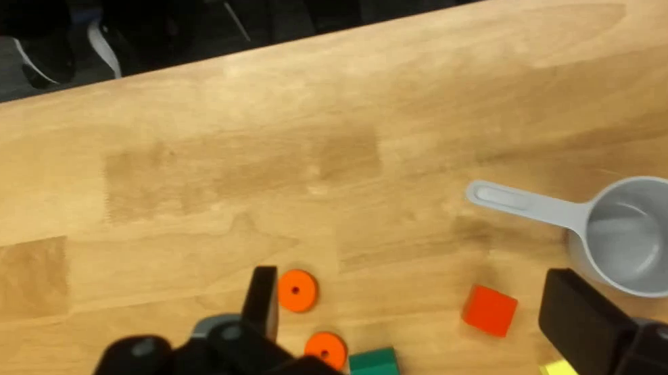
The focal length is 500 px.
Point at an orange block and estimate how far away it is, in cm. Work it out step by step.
Location: (490, 307)
Edges: (466, 301), (511, 319)
Size in the image = √((511 - 466)² + (319 - 301)²) = 48 px
Real size ≈ 3.7 cm
Distance from the camera = focal length × real size / size in the image = 500 × 3.7 / 48 = 38.5 cm
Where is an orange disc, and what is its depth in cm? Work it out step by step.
Location: (328, 340)
Edges: (310, 339), (347, 357)
Size in the image = √((347 - 310)² + (357 - 339)²) = 41 px
Real size ≈ 3.5 cm
Distance from the camera = focal length × real size / size in the image = 500 × 3.5 / 41 = 42.7 cm
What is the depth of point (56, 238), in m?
0.492
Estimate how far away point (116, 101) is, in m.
0.493
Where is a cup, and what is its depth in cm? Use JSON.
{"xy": [640, 240], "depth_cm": 40.4}
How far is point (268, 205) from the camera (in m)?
0.460
